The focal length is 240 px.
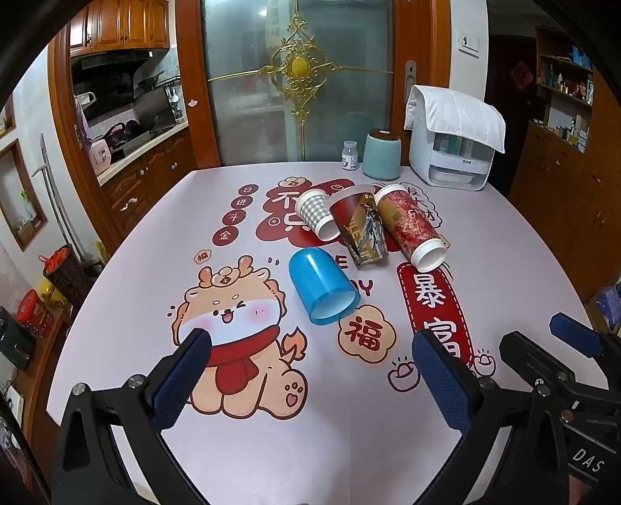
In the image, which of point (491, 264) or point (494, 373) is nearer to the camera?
point (494, 373)

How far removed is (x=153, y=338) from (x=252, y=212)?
0.34 metres

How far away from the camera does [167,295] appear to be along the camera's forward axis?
361mm

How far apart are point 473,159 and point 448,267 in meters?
0.42

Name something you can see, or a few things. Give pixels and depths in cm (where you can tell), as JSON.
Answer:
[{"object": "worktop", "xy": [524, 249]}, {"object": "folded white cloth", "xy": [454, 113], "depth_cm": 44.7}, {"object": "checked cup", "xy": [316, 214], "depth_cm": 42.1}, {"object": "dark printed cup", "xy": [361, 229], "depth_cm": 35.0}, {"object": "white appliance", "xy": [452, 155], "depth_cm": 53.4}, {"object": "cartoon dragon", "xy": [233, 334], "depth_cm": 31.1}]

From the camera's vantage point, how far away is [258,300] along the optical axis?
353 mm

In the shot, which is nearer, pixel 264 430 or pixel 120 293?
pixel 264 430

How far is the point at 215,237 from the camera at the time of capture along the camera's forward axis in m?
0.47

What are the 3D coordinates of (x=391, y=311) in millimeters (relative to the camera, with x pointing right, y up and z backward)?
(121, -71, -331)

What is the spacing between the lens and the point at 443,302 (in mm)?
337

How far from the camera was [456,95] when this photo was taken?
44.2cm

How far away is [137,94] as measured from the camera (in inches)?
54.69

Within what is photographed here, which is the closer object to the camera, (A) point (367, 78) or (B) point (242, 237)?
(B) point (242, 237)

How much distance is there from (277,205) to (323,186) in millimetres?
147

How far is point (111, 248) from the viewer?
102.7 centimetres

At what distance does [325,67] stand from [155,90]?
6.362 feet

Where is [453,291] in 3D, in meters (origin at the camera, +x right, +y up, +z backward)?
(0.245, -0.048, -0.350)

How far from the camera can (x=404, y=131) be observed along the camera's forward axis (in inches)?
25.83
